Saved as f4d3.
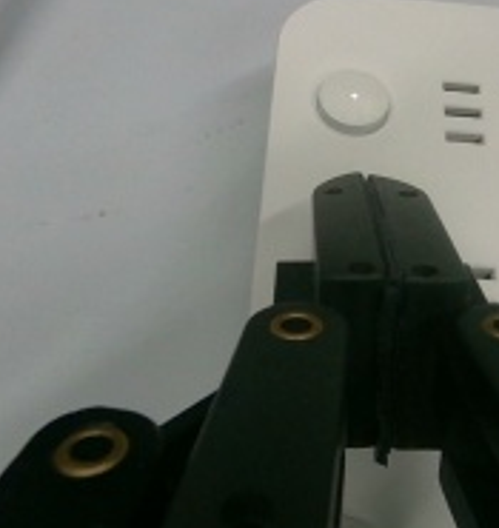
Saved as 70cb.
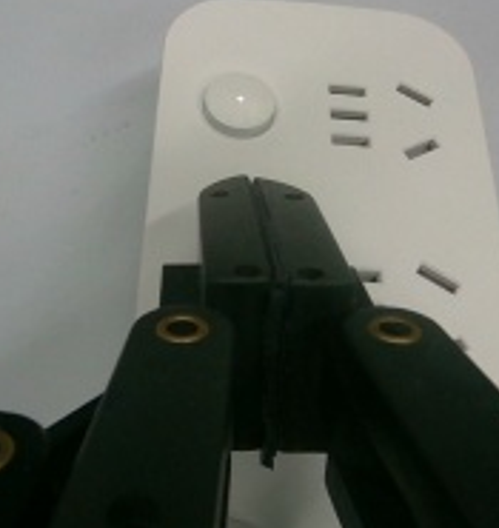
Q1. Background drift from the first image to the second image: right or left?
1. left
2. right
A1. 1.

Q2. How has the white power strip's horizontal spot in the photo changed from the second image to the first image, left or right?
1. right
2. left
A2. 1.

